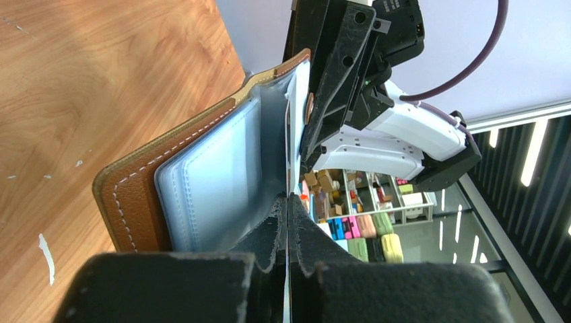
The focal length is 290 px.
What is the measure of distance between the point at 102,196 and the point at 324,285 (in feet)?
0.20

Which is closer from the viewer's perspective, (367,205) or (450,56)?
(450,56)

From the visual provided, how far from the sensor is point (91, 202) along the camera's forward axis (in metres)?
0.22

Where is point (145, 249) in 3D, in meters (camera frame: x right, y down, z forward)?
(-0.040, 0.023, 0.080)

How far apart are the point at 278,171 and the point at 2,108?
182 mm

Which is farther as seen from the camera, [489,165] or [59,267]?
[489,165]

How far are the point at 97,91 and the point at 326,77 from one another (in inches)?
7.83

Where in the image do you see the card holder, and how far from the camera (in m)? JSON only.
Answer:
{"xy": [134, 191], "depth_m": 0.074}

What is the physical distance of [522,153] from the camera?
11.448 ft

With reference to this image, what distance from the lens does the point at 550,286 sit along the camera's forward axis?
3.42m

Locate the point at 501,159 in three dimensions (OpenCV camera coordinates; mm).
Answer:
(2866, -71, 3910)

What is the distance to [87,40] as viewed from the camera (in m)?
0.25

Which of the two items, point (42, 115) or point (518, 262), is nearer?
point (42, 115)

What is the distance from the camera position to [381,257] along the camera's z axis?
161.55 inches

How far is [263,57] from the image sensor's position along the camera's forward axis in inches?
27.23

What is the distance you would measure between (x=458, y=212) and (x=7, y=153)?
5.06 m

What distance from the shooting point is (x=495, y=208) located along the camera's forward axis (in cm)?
421.2

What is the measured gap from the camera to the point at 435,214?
14.572ft
